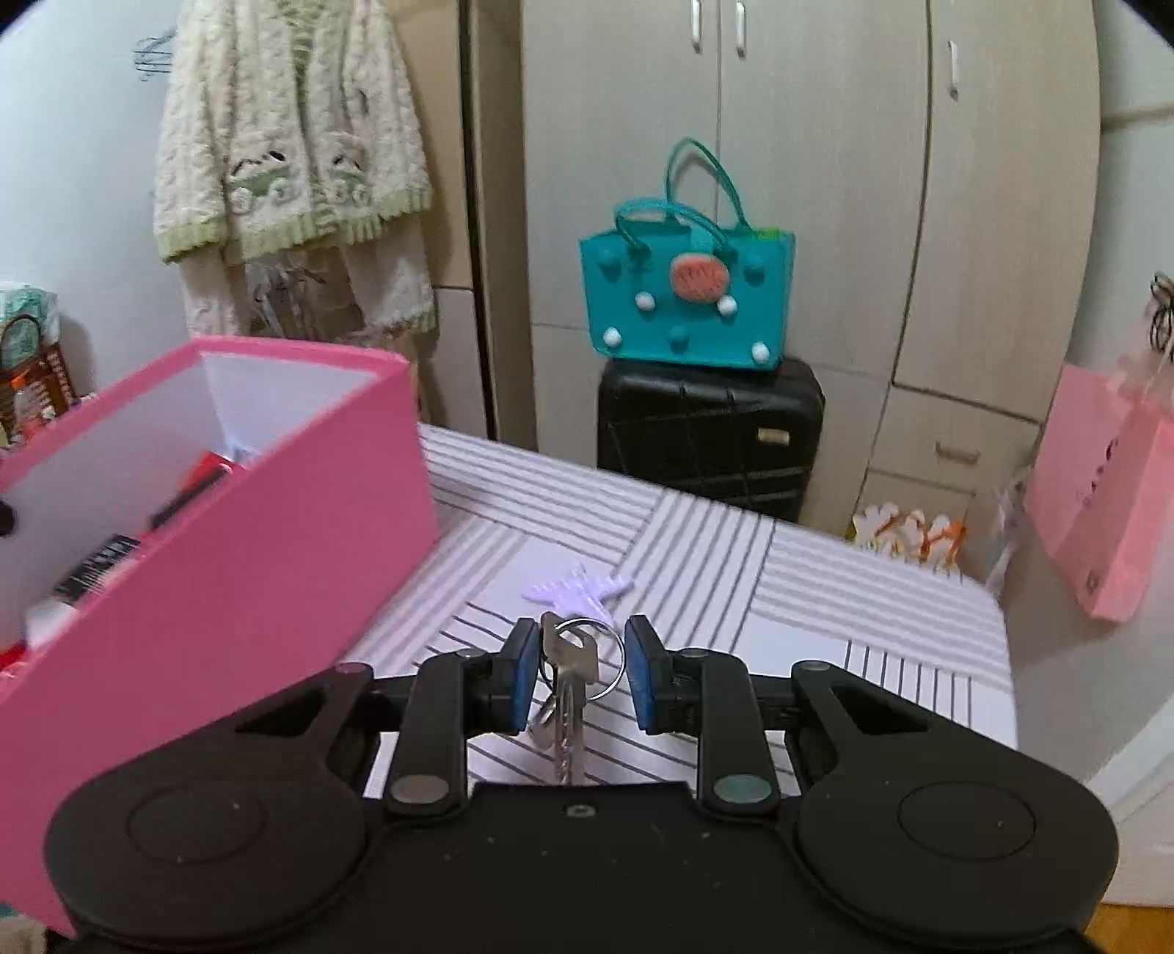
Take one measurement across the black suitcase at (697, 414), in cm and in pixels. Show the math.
Real size ≈ 35.0 cm
Opposite edges: (599, 387), (817, 447)
Size in pixels = √((817 - 599)² + (447 - 387)²) = 226 px
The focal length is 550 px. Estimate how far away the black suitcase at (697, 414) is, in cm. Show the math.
Distance from the camera = focal length × real size / size in pixels = 550 × 35.0 / 226 = 85.2 cm
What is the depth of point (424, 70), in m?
0.851
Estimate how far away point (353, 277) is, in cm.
110.5
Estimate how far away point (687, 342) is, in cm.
79.3
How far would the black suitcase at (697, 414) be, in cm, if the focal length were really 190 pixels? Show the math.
Distance from the camera = focal length × real size / size in pixels = 190 × 35.0 / 226 = 29.4 cm
